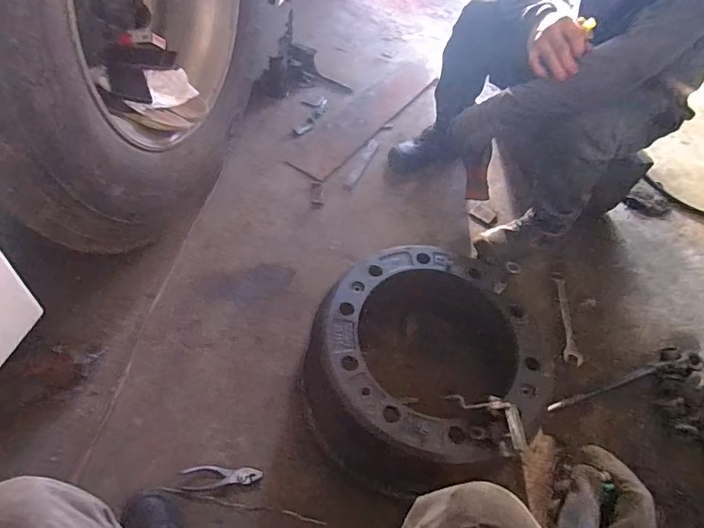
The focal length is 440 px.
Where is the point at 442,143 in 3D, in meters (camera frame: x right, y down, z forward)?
(0.263, -0.354, 1.305)

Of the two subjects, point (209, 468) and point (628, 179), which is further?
point (628, 179)

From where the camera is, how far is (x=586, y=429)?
0.98 m

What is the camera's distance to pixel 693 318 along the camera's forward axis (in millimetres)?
1199

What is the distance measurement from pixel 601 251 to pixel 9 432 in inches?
58.28

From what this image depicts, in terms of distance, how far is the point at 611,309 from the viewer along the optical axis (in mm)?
1195

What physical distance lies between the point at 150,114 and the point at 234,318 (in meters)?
0.50

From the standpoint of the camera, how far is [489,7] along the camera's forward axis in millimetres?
1041

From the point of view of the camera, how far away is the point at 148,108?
958mm

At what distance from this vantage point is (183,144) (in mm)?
1006

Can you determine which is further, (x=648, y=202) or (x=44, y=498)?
(x=648, y=202)

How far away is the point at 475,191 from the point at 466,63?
0.36 meters

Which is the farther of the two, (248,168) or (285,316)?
(248,168)

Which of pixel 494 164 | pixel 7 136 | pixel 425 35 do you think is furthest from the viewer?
pixel 425 35

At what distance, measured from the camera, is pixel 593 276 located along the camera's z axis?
124.4 centimetres

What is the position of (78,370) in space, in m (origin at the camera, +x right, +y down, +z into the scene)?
(-0.572, 0.221, 0.884)

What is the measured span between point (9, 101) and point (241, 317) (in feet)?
2.11

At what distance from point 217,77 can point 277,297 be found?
0.59 m

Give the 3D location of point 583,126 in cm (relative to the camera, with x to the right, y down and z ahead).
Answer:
(49.3, -29.4, 96.8)

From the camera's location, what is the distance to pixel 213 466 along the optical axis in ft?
2.79

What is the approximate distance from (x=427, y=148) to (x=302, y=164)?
38.6 cm

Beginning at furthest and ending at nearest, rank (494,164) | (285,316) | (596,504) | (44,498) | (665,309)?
(494,164), (665,309), (285,316), (44,498), (596,504)

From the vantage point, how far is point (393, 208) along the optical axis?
4.167ft
